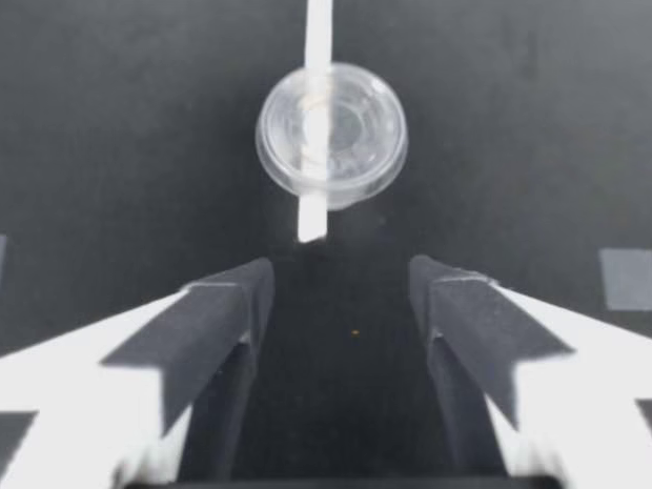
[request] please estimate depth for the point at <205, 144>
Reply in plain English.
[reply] Roughly 23.5 centimetres from the viewpoint.
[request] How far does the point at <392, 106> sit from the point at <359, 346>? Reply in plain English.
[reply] Somewhere around 7.5 centimetres.
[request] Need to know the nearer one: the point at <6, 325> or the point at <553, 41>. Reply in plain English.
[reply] The point at <6, 325>, I think.
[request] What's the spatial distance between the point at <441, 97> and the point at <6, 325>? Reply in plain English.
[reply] approx 16.5 centimetres
